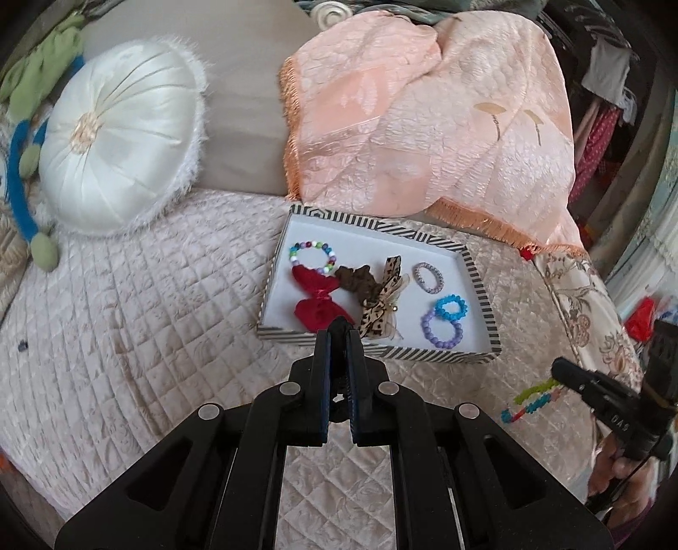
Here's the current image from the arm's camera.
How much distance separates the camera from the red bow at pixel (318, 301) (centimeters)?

31.1cm

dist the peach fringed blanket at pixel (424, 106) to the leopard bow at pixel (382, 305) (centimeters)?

38.1cm

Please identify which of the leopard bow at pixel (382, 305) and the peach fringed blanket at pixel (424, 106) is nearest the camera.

the leopard bow

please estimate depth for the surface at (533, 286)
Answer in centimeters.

50.7cm

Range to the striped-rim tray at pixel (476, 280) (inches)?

16.1in

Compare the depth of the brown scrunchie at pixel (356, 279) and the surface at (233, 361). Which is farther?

the brown scrunchie at pixel (356, 279)

